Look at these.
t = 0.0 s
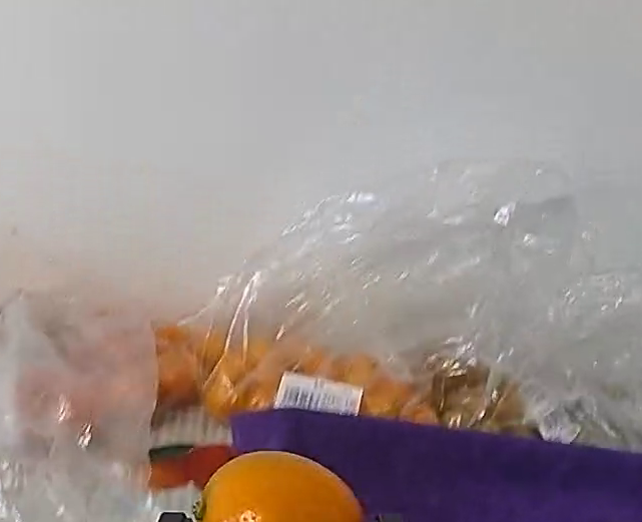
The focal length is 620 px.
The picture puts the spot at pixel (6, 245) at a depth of 45 cm.
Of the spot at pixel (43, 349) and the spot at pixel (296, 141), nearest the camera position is the spot at pixel (43, 349).
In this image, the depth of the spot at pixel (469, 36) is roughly 44 cm.
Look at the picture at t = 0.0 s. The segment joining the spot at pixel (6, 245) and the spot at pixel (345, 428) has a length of 30 cm.
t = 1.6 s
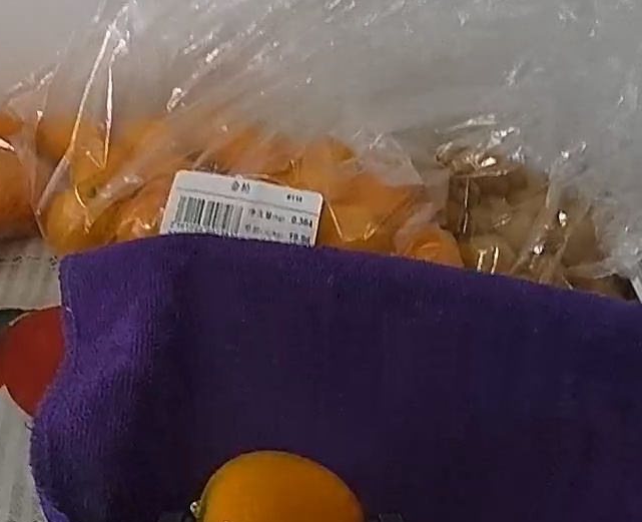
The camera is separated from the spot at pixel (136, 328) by 16 cm.
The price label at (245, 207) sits 22 cm from the camera.
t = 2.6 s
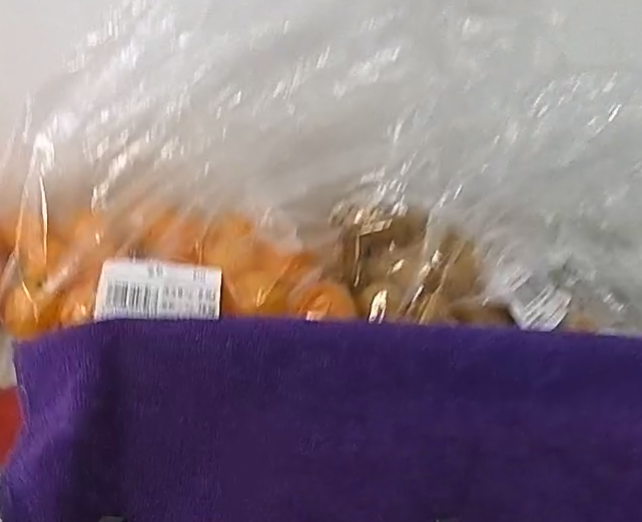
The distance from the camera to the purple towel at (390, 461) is 23 cm.
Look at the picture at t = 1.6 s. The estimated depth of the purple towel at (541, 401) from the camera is 20 cm.
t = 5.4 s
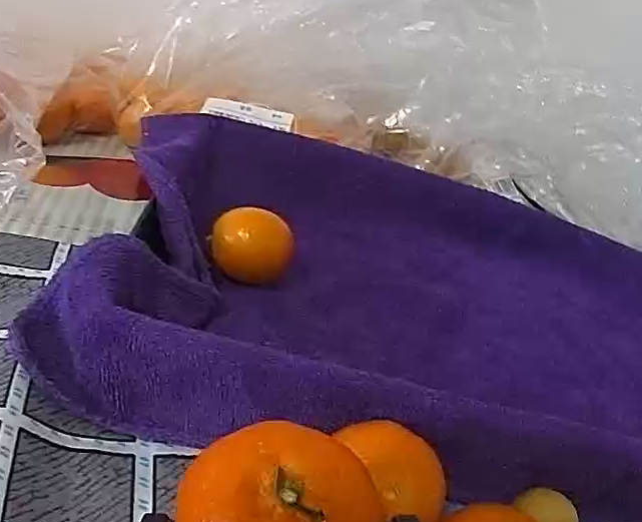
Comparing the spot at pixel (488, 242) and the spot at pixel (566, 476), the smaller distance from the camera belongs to the spot at pixel (566, 476).
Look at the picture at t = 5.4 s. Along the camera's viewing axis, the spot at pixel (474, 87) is 43 cm out.
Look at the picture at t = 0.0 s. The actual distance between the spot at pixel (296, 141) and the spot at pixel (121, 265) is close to 17 cm.
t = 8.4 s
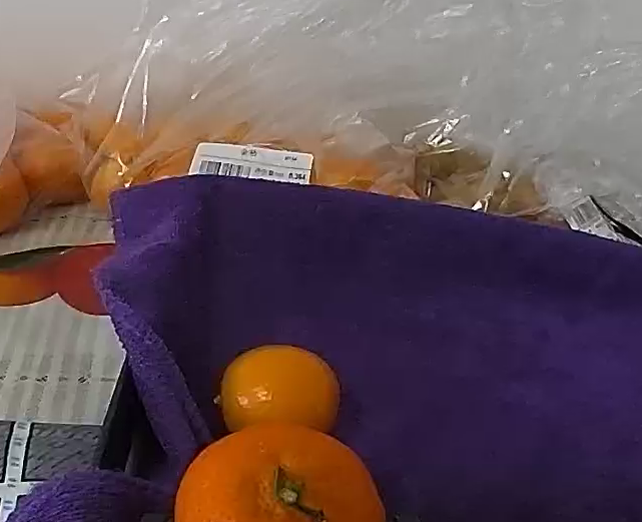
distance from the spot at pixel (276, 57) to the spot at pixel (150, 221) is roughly 13 cm
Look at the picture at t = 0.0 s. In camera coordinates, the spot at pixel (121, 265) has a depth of 47 cm.
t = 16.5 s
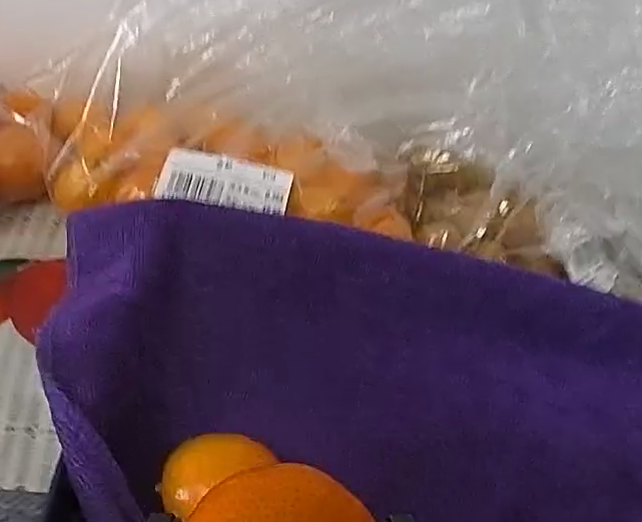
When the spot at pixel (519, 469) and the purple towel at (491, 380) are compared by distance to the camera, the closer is the spot at pixel (519, 469).
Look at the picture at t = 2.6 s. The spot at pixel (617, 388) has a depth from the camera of 25 cm.
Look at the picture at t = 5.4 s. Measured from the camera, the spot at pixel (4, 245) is 23 cm away.
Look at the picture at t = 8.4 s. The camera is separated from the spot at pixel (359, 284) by 25 cm.
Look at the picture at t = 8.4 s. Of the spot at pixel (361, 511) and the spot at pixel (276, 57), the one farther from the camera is the spot at pixel (276, 57).
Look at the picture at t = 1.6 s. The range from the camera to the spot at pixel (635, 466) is 19 cm.
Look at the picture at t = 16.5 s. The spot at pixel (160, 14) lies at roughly 26 cm from the camera.
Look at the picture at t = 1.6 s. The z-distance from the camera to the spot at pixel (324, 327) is 19 cm.
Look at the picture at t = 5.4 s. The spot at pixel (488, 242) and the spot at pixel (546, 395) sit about 13 cm from each other.
